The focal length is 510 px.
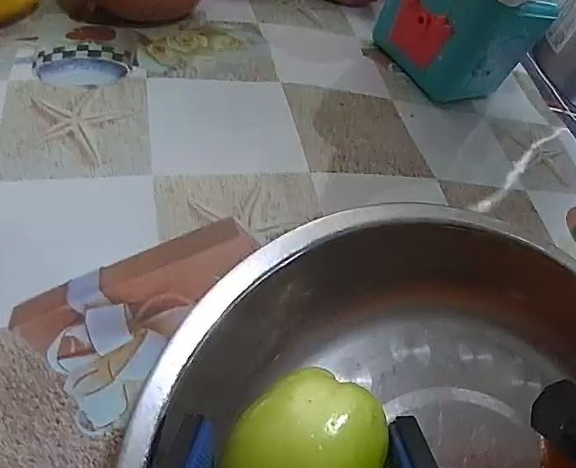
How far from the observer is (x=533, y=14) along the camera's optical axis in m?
0.236

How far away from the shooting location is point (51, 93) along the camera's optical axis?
20.6 cm

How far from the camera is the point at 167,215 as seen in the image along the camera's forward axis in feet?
0.615

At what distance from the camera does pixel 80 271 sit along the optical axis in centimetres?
16.5

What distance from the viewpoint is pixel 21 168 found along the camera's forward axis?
0.180 m

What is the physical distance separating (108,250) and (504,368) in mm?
160

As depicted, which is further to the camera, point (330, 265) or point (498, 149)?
point (498, 149)

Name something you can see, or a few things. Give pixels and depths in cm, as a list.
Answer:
- steel bowl (450, 241): 18.4 cm

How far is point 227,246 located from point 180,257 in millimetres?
18

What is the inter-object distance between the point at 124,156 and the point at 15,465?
0.407 feet

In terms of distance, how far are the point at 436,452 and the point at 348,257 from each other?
0.248ft

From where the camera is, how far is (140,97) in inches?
8.59

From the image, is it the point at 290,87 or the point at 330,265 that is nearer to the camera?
the point at 330,265

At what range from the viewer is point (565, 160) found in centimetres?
29.8

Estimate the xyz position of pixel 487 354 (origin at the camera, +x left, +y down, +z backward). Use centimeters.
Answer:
(-8.1, 4.7, -19.0)

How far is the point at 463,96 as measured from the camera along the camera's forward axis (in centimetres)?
28.7

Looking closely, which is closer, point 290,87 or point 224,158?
point 224,158

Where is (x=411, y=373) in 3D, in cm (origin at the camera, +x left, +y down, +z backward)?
(-4.5, 5.0, -17.7)
